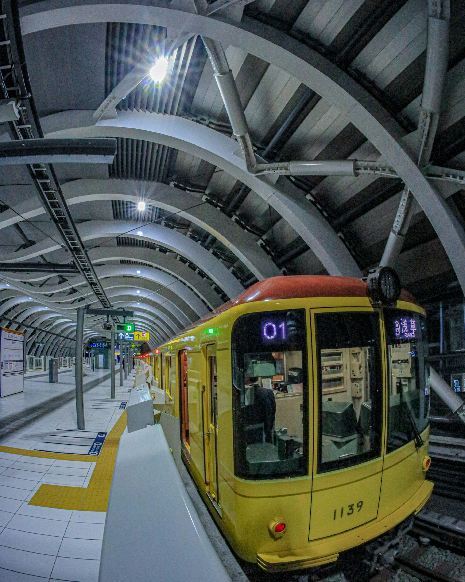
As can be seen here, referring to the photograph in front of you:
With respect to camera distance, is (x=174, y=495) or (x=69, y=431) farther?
(x=69, y=431)

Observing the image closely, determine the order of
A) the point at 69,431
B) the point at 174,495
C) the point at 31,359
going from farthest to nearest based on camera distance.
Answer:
the point at 31,359 → the point at 69,431 → the point at 174,495

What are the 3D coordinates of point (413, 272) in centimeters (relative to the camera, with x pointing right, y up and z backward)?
(433, 45, -767)

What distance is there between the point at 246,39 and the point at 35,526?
7.75 m

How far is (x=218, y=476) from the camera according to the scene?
3320 millimetres

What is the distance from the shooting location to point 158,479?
6.64 ft

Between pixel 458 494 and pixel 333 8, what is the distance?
8.12 metres

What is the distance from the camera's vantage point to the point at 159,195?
11180mm

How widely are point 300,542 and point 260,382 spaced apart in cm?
133

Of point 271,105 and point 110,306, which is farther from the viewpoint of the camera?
point 110,306

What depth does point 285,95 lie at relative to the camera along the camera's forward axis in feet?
23.2

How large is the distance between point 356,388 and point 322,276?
3.58 feet

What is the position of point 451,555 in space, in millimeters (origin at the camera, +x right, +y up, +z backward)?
(2316, -2790, -3396)

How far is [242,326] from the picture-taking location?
281cm

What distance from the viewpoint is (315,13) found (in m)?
5.57

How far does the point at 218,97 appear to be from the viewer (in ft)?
25.6

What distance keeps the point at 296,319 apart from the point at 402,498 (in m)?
2.19

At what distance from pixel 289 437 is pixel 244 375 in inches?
25.9

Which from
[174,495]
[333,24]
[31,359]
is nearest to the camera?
[174,495]

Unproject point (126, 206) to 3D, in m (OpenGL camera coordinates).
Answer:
(-4.52, 3.61, -13.73)

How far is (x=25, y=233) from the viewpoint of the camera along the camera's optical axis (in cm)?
1398

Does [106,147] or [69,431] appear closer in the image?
[106,147]

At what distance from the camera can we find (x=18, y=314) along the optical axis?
3097 centimetres
